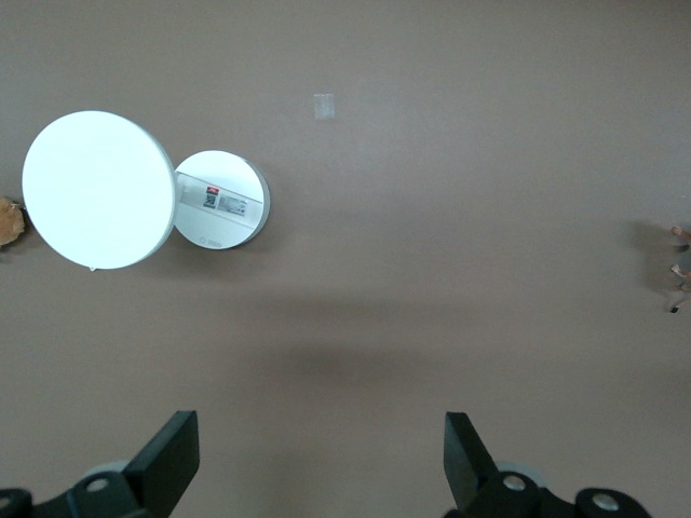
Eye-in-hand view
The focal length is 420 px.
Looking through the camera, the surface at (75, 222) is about 31.1 centimeters away.
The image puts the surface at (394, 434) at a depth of 58.6 centimeters.
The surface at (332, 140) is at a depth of 51.7 centimeters.
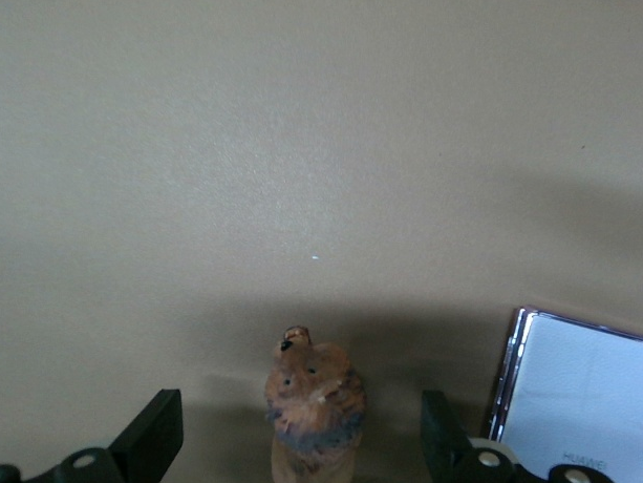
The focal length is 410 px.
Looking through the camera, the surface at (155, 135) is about 18.3 centimeters away.
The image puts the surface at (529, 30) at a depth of 17.6 centimeters.
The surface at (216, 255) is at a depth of 18.4 centimeters.
